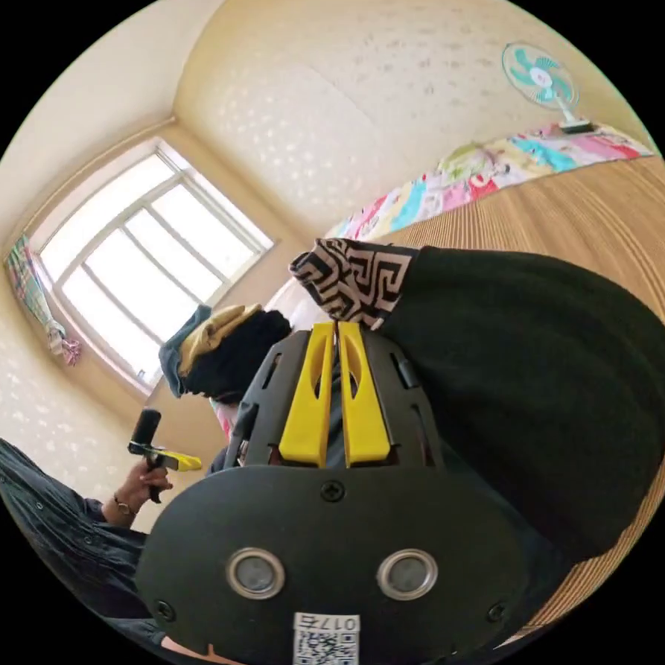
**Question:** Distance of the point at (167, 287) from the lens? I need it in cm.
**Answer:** 176.4cm

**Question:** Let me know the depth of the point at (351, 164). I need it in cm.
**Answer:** 142.9cm

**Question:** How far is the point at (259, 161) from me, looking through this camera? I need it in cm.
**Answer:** 170.9cm

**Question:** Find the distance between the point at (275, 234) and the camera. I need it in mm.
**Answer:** 2285mm

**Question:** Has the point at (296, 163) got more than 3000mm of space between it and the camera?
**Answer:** no

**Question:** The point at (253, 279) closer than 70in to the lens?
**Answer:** no

